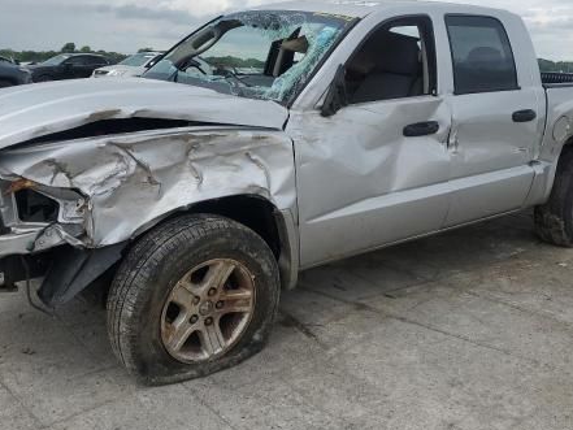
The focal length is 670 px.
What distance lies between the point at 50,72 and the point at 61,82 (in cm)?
1844

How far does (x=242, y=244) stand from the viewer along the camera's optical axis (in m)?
3.26

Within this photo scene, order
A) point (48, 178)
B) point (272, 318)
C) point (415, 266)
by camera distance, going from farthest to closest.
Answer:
1. point (415, 266)
2. point (272, 318)
3. point (48, 178)

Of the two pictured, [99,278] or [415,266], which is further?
[415,266]

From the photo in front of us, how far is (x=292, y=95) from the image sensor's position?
11.7ft

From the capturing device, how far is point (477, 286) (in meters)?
4.68

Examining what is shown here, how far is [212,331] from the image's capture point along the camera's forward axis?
3322mm

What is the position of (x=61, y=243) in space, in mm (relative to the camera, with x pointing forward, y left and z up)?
(2875, 961, -122)

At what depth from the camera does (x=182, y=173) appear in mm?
3096

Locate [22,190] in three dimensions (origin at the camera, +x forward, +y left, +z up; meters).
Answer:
(2.97, 1.17, 0.11)

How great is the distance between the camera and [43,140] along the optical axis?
9.51ft

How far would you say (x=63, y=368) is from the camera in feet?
11.1

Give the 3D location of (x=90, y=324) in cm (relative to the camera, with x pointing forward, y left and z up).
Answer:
(390, 113, -63)

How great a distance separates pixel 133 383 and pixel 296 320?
1129mm

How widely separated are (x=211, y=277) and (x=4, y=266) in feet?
3.07

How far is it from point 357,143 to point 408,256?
1791mm

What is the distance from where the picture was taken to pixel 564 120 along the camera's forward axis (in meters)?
5.12

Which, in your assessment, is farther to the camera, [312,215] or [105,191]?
[312,215]

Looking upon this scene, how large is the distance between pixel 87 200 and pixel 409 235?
2.11 metres

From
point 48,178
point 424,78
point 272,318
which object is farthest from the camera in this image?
point 424,78

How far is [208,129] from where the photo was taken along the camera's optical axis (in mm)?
3168

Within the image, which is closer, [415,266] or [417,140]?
[417,140]

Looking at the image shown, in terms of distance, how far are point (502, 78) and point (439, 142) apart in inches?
33.3
